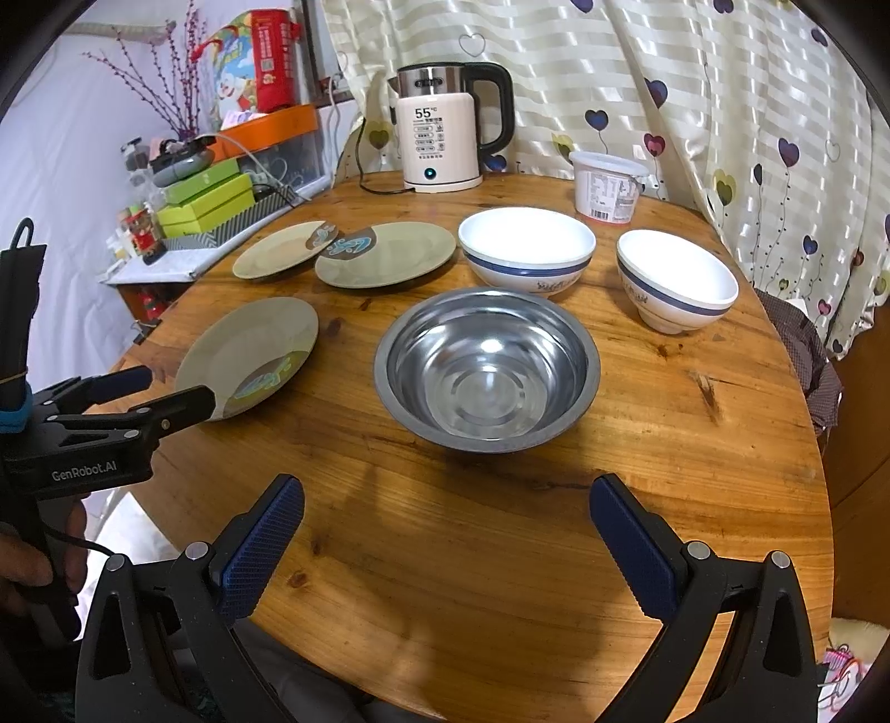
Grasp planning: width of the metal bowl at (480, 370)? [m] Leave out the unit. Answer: 0.13
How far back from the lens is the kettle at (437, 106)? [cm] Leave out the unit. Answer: 41
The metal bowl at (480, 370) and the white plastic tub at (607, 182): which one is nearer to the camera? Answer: metal bowl
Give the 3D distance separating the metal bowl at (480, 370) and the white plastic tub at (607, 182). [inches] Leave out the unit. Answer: 13
